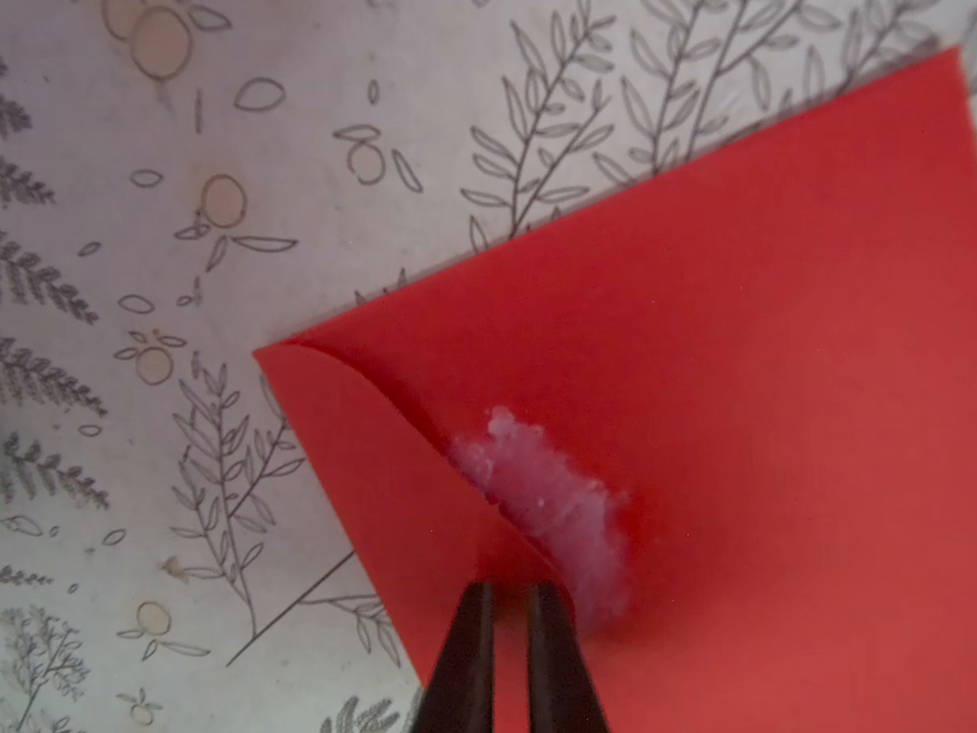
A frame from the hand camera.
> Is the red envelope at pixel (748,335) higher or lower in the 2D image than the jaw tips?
higher
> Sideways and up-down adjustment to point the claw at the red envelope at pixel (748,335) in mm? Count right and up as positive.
31, 50
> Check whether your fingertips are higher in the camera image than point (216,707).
yes
